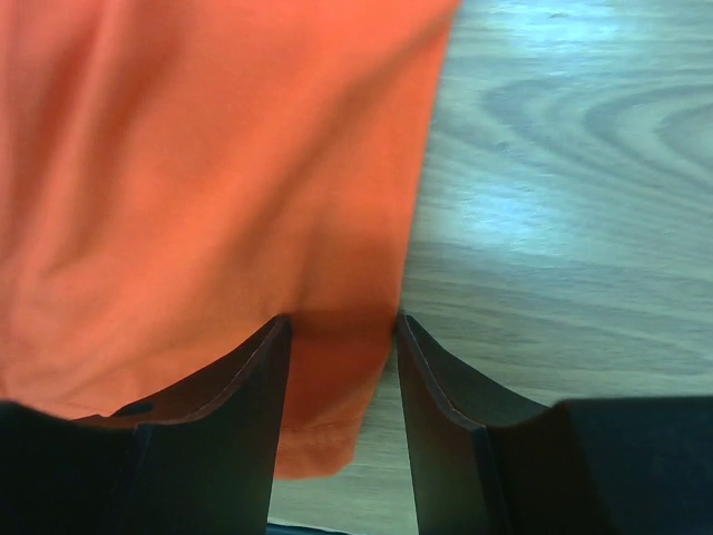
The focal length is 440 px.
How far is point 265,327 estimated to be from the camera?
0.134 m

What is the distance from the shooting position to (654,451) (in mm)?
31

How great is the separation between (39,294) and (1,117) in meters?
0.057

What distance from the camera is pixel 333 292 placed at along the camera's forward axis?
0.144 meters

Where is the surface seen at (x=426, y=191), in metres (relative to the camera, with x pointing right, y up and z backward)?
(0.020, 0.024, -0.135)

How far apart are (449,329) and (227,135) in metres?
0.096

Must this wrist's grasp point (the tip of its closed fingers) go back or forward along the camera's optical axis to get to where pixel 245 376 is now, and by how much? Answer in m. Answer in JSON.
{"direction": "back", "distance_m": 0.054}

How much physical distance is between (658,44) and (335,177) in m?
0.095

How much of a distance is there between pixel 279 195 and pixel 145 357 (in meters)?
0.077

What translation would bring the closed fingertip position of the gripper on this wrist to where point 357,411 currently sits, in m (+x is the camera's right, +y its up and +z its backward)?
(0.005, -0.034, -0.017)

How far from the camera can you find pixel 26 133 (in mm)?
131

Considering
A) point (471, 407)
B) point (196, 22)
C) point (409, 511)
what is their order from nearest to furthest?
point (471, 407)
point (196, 22)
point (409, 511)

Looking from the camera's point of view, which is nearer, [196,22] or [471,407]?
[471,407]

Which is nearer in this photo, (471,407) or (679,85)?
(471,407)

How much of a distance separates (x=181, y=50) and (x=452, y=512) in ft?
0.426

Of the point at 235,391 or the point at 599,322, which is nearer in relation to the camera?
the point at 235,391

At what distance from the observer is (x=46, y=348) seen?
154mm

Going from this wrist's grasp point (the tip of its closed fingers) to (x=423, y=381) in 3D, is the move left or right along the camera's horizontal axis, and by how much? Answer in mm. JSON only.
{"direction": "right", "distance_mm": 20}

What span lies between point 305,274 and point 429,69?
0.072 m

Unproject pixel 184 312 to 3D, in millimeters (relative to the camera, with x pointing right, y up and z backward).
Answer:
(-58, -14, -146)

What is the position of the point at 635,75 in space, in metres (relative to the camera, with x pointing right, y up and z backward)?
(0.076, 0.054, -0.119)

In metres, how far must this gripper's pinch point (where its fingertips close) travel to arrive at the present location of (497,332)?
0.054

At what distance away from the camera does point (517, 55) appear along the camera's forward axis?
0.390ft

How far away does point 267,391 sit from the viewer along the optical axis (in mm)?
115

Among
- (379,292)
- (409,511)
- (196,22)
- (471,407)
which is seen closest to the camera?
(471,407)

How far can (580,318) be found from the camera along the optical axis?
0.149m

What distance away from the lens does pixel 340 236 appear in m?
0.138
